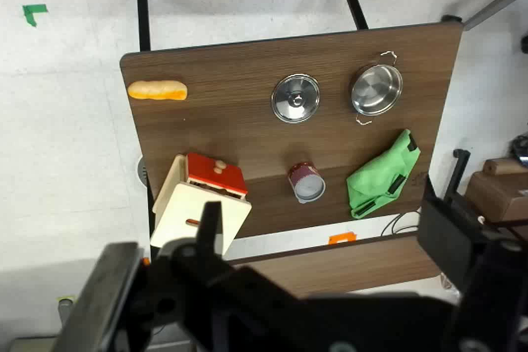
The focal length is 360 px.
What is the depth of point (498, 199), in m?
1.772
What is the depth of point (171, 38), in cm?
132.1
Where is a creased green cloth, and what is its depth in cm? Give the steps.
Position in the image: (381, 172)
Edge pixels: (349, 206), (418, 149)
Size in the image = √((418 − 349)² + (206 − 149)²) = 89 px
Real size ≈ 20.2 cm
Depth = focal length × real size / size in the image = 360 × 20.2 / 89 = 81.7 cm
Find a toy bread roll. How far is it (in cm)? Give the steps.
Position in the image: (157, 89)
Edge pixels: (127, 90), (187, 90)
Size in the image = 187 − 127 = 60 px
Real size ≈ 10.5 cm
Depth = focal length × real size / size in the image = 360 × 10.5 / 60 = 63.0 cm
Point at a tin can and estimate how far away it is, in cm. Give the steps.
Position in the image: (305, 177)
Edge pixels: (297, 163), (315, 200)
Size in the image = √((315 − 297)² + (200 − 163)²) = 41 px
Real size ≈ 9.0 cm
Depth = focal length × real size / size in the image = 360 × 9.0 / 41 = 79.0 cm
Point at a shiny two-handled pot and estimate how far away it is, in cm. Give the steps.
Position in the image: (375, 89)
Edge pixels: (353, 105), (398, 71)
Size in the image = √((398 − 353)² + (105 − 71)²) = 56 px
Real size ≈ 10.6 cm
Depth = focal length × real size / size in the image = 360 × 10.6 / 56 = 68.1 cm
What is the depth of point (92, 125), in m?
1.466
